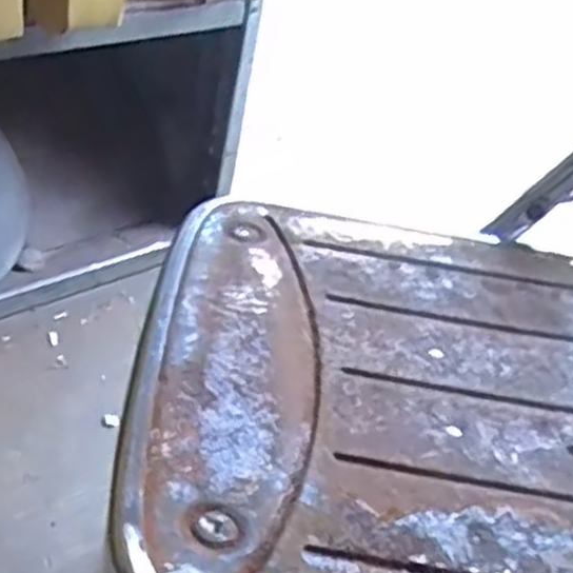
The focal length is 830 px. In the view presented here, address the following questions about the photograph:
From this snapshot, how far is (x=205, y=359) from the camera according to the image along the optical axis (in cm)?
43.0

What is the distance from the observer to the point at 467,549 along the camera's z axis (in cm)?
36.2

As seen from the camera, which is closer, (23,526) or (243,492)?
(243,492)

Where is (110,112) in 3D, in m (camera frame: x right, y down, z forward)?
(-0.235, -0.230, 1.087)

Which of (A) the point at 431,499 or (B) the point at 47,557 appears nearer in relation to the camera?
(A) the point at 431,499

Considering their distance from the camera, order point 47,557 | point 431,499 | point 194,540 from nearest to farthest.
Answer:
1. point 194,540
2. point 431,499
3. point 47,557

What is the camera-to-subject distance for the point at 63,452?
0.906m

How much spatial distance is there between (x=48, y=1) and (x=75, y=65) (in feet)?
0.372

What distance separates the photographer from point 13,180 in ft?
3.519

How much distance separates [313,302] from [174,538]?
0.680 feet

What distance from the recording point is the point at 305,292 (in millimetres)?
512

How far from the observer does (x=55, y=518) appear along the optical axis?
83.2 centimetres

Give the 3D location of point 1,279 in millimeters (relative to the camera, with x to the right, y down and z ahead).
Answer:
(-390, -10, 1090)

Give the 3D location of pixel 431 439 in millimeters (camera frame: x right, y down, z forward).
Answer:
(70, 77, 421)

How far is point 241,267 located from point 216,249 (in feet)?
0.077

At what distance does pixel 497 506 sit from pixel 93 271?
86.5 cm

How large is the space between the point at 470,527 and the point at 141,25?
0.808m

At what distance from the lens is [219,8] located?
3.591 ft

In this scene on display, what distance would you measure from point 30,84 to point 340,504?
30.23 inches

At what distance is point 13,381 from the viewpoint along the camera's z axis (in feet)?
3.266

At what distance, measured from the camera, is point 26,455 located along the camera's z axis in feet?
2.922

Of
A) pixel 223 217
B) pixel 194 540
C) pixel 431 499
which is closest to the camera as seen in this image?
pixel 194 540
